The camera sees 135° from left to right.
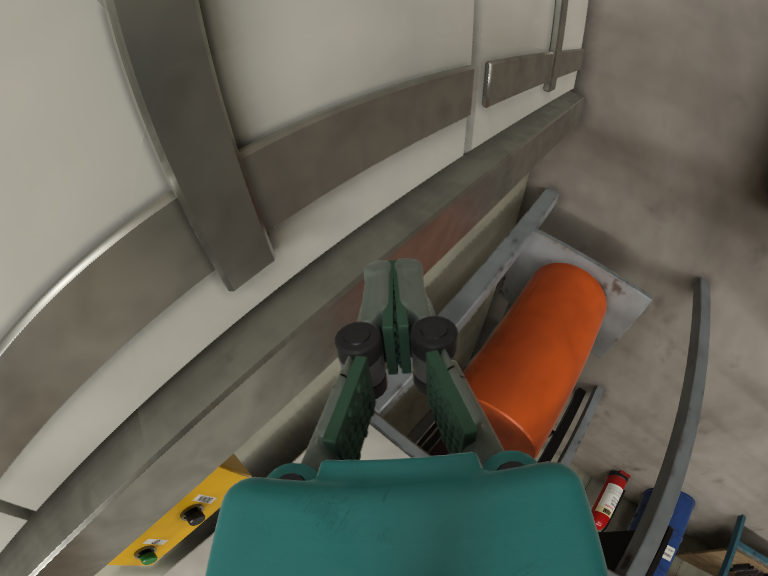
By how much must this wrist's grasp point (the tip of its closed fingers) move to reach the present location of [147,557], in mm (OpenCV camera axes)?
(-310, 342, 101)

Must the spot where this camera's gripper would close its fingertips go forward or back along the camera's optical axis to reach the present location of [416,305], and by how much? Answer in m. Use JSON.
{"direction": "back", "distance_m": 0.024}

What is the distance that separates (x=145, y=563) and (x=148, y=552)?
0.019m

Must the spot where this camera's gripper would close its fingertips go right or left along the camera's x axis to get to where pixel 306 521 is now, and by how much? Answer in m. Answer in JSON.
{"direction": "left", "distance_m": 0.018}

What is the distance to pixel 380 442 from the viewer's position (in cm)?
47.5

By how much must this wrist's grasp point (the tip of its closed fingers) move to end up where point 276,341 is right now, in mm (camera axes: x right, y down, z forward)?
(-85, 34, 95)

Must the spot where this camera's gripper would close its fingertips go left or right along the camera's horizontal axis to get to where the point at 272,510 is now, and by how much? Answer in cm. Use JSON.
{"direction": "left", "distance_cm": 2.4}

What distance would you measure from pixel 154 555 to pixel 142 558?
0.061 ft

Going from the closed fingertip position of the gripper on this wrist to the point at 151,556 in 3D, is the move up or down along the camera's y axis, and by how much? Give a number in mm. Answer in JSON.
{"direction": "down", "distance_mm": 343}

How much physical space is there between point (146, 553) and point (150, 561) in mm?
15

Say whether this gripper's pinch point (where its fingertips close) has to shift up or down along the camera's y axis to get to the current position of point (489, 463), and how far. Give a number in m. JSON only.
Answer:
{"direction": "down", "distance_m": 0.033}

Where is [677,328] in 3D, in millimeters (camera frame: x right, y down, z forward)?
(1003, 138, 794)

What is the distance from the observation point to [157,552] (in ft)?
0.895

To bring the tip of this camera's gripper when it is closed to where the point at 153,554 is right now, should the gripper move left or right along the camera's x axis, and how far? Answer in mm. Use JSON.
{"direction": "left", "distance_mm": 307}

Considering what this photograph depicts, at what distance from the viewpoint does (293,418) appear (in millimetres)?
540

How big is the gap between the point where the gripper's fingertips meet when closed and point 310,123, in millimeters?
125

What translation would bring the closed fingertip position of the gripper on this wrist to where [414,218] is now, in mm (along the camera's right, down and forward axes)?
(25, -73, 177)

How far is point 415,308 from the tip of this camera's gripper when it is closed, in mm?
27

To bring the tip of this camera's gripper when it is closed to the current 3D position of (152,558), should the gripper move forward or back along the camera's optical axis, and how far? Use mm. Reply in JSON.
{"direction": "forward", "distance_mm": 106}

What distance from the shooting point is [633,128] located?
23.53 inches
